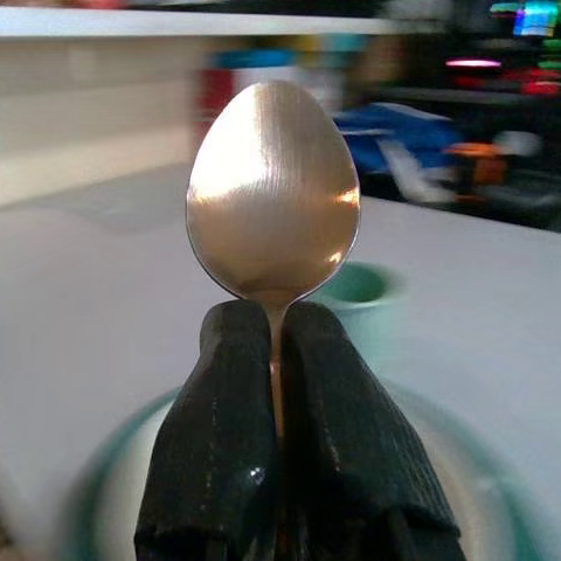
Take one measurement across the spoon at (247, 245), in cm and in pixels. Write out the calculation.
Real size ≈ 3.9 cm
Edges: (186, 222), (330, 276)
Size in pixels = √((330 − 186)² + (276 − 222)²) = 154 px
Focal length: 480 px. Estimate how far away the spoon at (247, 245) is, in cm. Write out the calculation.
Depth = focal length × real size ÷ size in pixels = 480 × 3.9 ÷ 154 = 12.2 cm
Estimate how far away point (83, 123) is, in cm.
88.8
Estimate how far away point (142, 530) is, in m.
0.060
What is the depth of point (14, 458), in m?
0.304
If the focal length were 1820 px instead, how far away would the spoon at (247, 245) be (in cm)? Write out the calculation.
Depth = focal length × real size ÷ size in pixels = 1820 × 3.9 ÷ 154 = 46.1 cm
